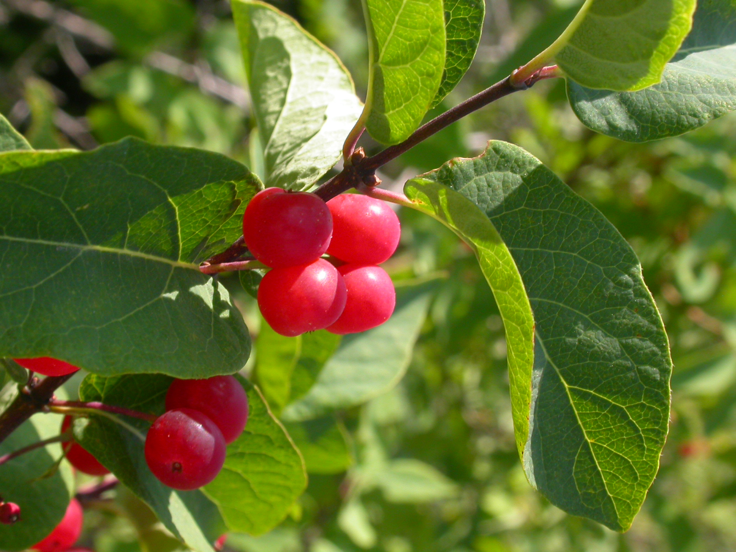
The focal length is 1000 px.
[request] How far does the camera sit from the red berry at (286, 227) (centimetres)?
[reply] 8.4
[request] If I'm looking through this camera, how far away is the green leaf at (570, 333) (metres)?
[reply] 0.090
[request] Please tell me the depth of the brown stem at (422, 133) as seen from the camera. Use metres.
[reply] 0.089
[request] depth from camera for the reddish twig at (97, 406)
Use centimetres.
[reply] 9.7
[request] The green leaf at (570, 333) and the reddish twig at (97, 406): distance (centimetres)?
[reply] 4.5
